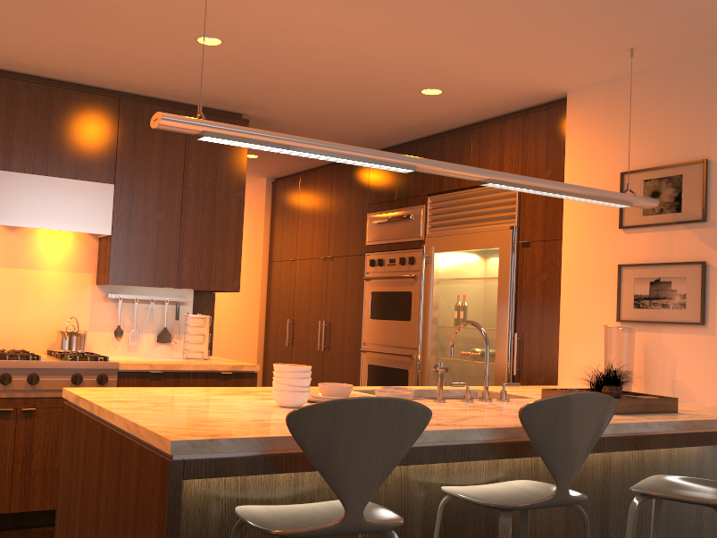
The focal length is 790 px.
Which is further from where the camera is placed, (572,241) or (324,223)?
(324,223)

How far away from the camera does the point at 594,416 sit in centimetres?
253

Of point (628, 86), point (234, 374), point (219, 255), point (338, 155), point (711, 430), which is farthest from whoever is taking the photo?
point (219, 255)

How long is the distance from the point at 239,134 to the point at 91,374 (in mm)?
2304

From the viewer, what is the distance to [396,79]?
4495mm

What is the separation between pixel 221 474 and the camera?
204 centimetres

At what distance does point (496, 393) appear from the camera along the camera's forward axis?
3883 millimetres

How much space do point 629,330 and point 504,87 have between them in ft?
5.13

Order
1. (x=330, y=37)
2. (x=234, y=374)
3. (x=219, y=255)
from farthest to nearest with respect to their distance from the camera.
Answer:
(x=219, y=255) → (x=234, y=374) → (x=330, y=37)

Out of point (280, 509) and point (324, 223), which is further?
point (324, 223)

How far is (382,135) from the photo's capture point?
19.3ft

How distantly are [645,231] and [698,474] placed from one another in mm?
1215

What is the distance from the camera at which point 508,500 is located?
2.62 metres

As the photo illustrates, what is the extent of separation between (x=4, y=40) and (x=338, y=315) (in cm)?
347

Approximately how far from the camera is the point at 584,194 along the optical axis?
3607mm

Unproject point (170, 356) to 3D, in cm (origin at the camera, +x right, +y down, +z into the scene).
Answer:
(-128, 59, 535)

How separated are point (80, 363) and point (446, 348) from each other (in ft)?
7.86

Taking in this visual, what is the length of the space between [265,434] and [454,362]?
10.9 ft

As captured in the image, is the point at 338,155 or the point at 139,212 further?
the point at 139,212

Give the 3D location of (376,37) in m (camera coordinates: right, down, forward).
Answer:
(0.09, -1.11, 3.83)

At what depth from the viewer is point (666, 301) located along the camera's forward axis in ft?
12.9

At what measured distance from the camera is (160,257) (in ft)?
16.5

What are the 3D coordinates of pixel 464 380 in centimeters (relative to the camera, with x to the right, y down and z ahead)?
(70, 73, 524)
